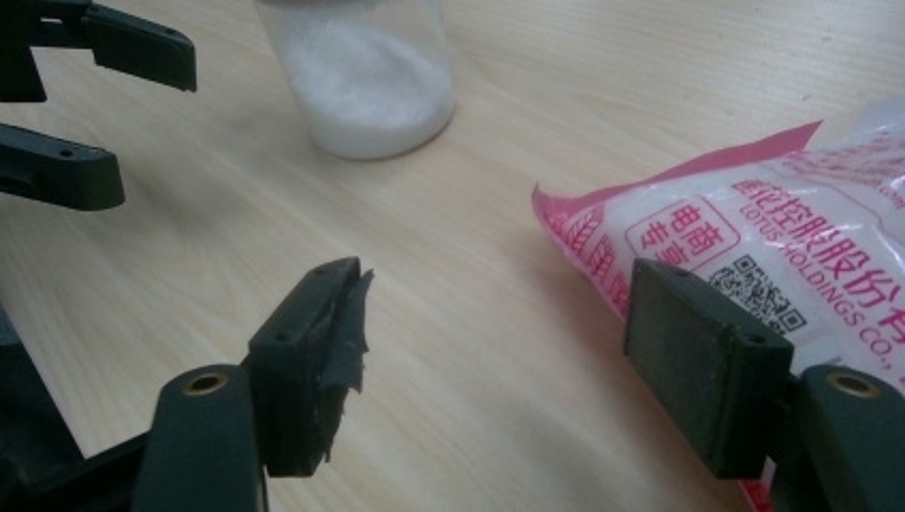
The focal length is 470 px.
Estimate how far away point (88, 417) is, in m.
0.162
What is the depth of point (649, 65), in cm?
25.3
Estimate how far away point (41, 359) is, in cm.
18.1
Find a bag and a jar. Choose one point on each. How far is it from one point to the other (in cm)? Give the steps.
Bag: at (771, 244), depth ≈ 11.1 cm
Jar: at (368, 73), depth ≈ 19.3 cm
Offset across the image ≈ 13.4 cm
Depth offset = 19.3 − 11.1 = 8.2 cm
Total distance = √(offset across the image² + depth offset²) = √(13.4² + 8.2²) = 15.7 cm
